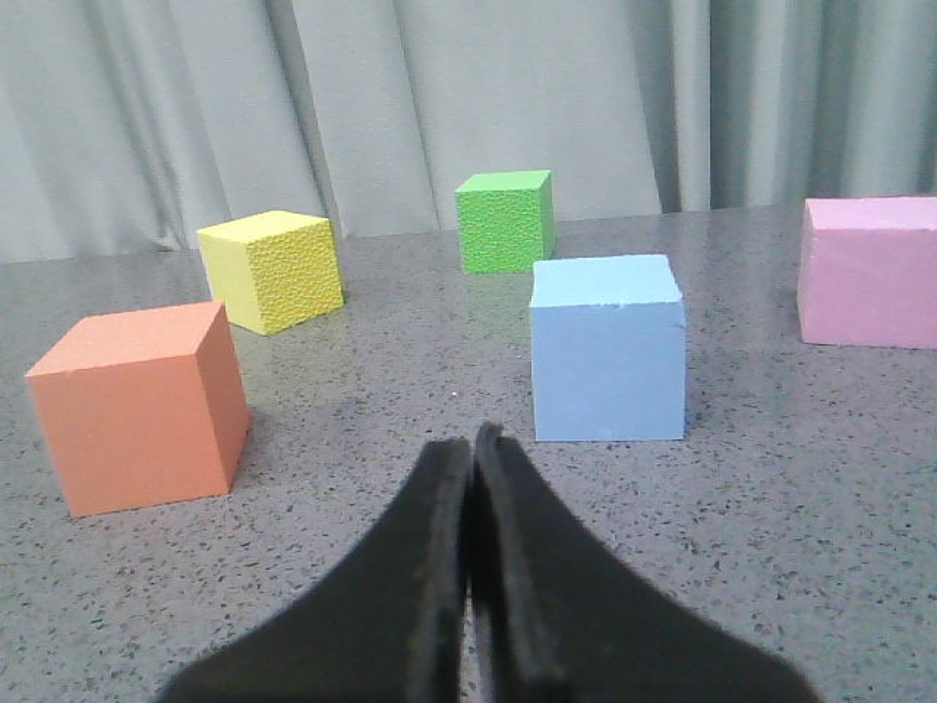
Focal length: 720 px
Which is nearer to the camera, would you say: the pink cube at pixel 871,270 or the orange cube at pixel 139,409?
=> The orange cube is in front.
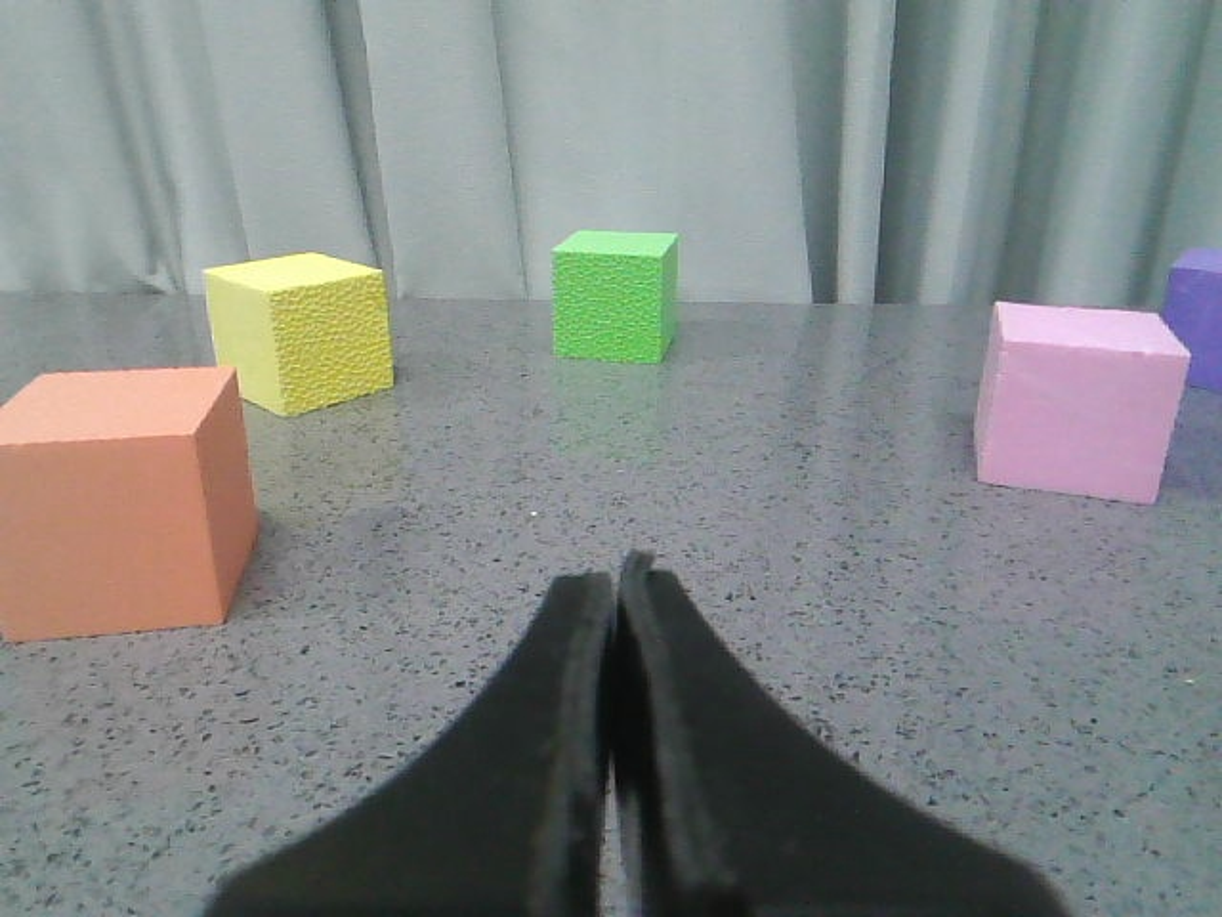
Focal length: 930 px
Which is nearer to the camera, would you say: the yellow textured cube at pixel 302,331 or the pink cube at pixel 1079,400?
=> The pink cube is in front.
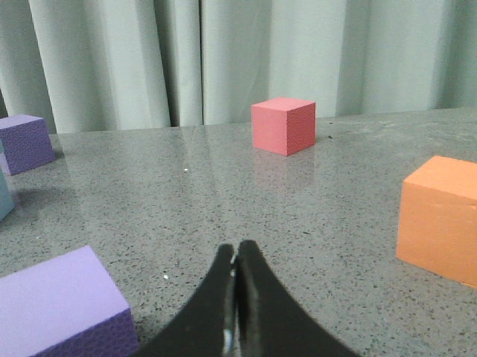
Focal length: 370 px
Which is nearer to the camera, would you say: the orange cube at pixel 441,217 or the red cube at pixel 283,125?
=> The orange cube is in front.
